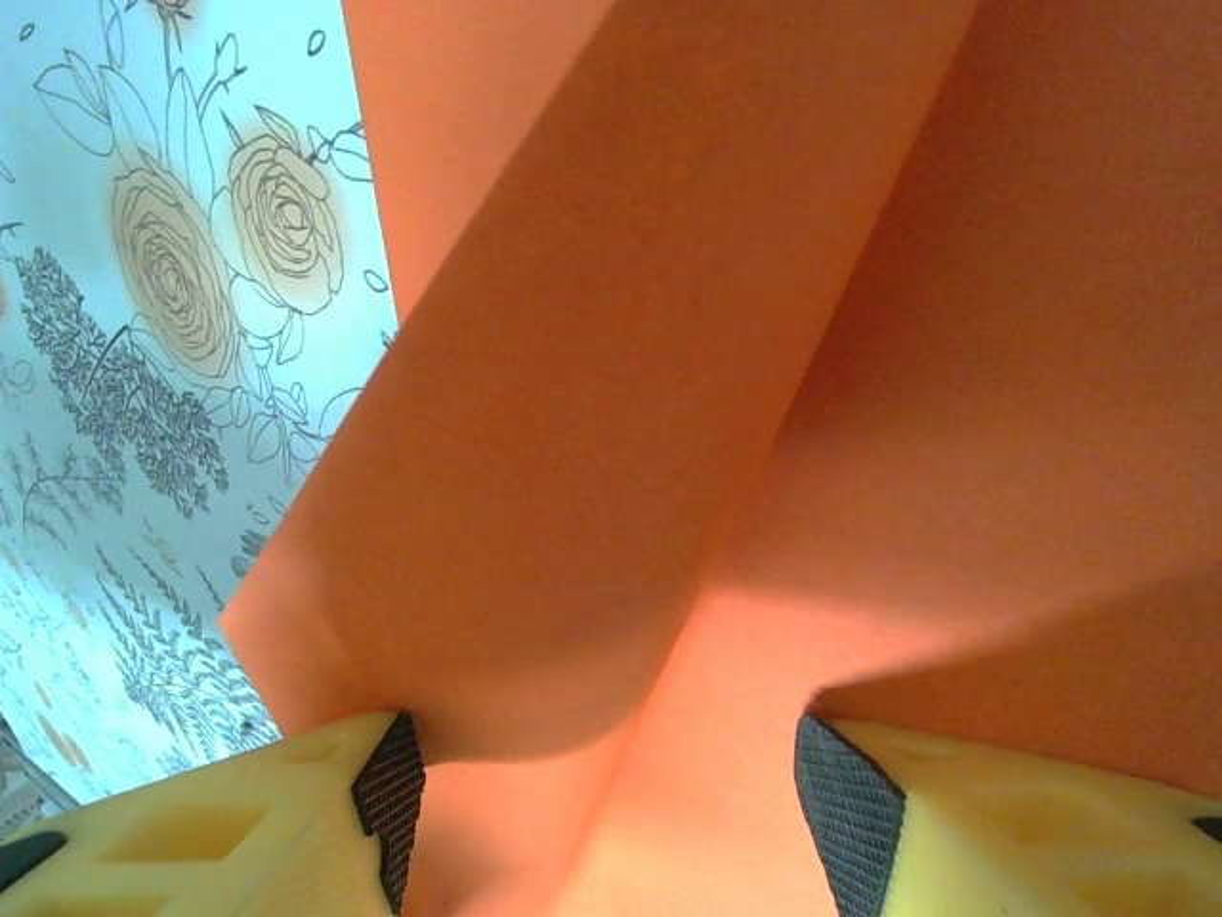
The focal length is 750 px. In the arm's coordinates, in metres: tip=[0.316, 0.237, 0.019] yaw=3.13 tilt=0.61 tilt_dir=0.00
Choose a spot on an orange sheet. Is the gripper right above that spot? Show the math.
Orange sheet: at (974, 549)
Where the gripper would land: (644, 721)
Gap right in the picture ≈ 0.033 m
Gap up in the picture ≈ 0.034 m
Picture right, in the arm's axes = (cos(yaw), sin(yaw)) = (cos(3.13), sin(3.13)) = (-1.000, 0.012)
Picture up, in the arm's axes = (-sin(yaw), cos(yaw)) = (-0.012, -1.000)
Move = gap right × picture right + gap up × picture up = 0.033 × (-1.000, 0.012) + 0.034 × (-0.012, -1.000) = (-0.033, -0.034) m
New position = tip + move = (0.316, 0.237) + (-0.033, -0.034) = (0.283, 0.203) m
Length of the move = √((-0.033)² + (-0.034)²) = 0.047 m
Lined up (within 0.02 m)? 0.047 ≥ 0.02, so no
